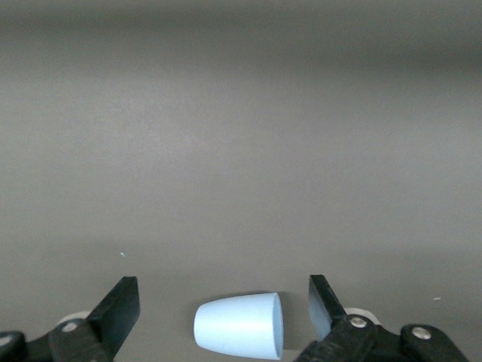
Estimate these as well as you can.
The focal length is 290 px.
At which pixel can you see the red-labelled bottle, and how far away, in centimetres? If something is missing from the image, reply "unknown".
unknown
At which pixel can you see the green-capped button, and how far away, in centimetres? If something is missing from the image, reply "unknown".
unknown
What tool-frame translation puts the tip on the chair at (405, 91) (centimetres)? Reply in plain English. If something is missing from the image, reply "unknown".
unknown
